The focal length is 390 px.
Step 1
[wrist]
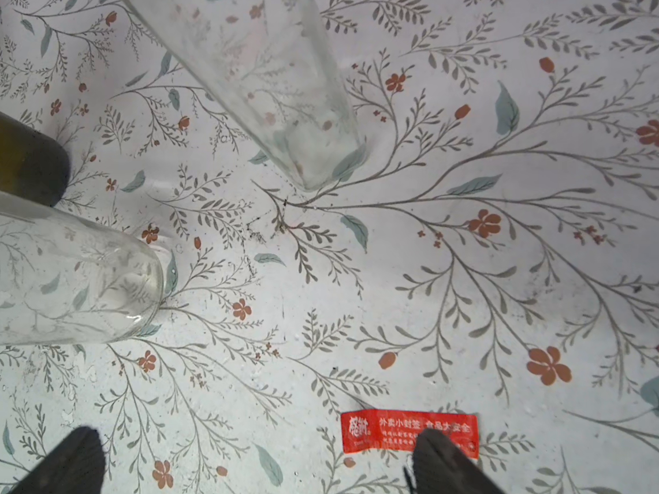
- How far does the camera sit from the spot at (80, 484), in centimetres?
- 7.9 centimetres
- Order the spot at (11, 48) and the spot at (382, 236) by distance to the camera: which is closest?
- The spot at (382, 236)
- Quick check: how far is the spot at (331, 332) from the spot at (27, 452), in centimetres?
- 28.9 centimetres
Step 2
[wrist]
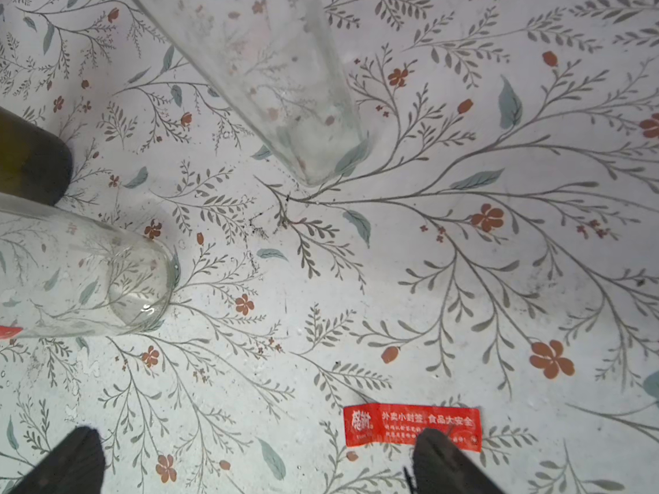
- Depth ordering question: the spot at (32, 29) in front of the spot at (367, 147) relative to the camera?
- No
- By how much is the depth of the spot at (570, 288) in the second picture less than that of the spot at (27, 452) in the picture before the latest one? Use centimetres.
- 6.2 centimetres
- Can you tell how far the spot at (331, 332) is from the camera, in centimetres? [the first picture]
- 26.2 centimetres
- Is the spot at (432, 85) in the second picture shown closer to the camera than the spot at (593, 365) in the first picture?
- No
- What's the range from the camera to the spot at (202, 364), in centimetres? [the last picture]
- 27.9 centimetres
